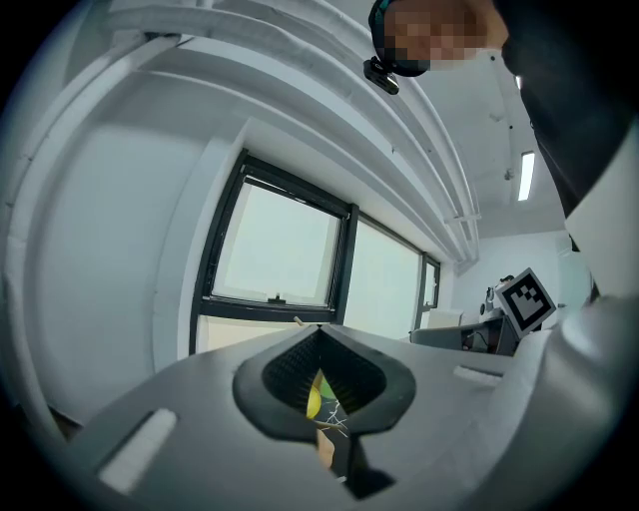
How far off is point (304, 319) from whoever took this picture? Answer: 945 mm.
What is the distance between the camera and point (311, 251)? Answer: 1088 mm.
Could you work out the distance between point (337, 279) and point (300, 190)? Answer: 699 mm.
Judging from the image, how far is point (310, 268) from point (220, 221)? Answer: 655 mm.
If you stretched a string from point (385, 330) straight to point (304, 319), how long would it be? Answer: 1125 mm.
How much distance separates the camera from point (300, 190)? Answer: 966 mm.
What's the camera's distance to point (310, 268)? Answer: 1076 mm.
